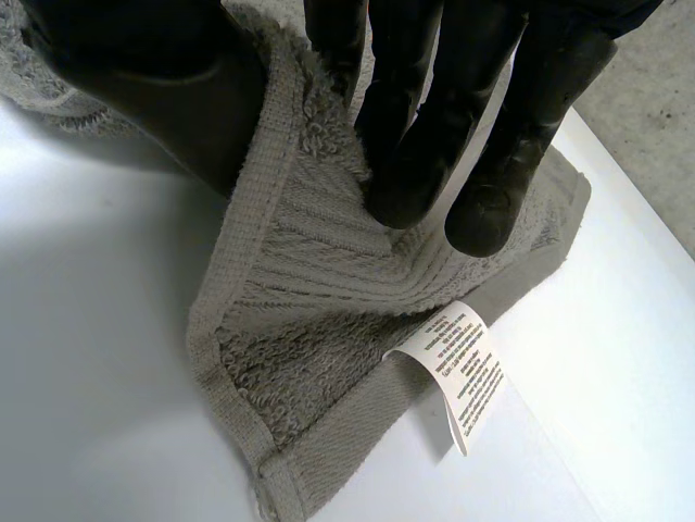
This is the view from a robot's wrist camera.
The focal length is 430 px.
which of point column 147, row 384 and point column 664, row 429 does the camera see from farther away point column 664, row 429
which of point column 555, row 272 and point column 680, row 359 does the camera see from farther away point column 680, row 359
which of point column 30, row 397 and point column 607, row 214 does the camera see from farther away point column 607, row 214
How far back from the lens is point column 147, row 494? 97 millimeters
